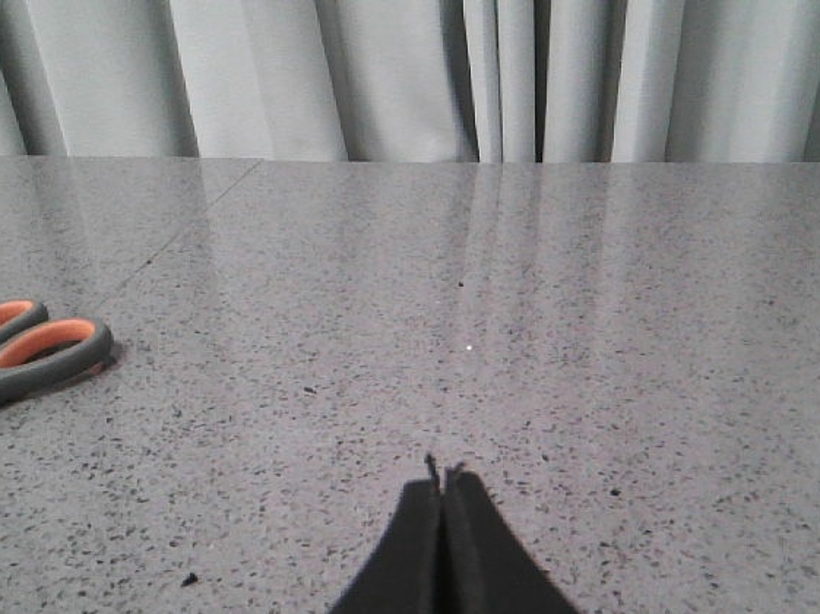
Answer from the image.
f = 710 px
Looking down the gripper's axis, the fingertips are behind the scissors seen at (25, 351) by 18.8 centimetres.
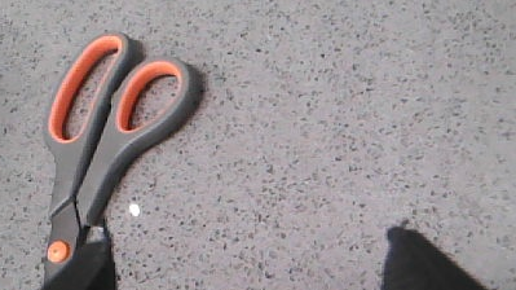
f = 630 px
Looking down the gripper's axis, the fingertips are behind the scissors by 18.3 centimetres.
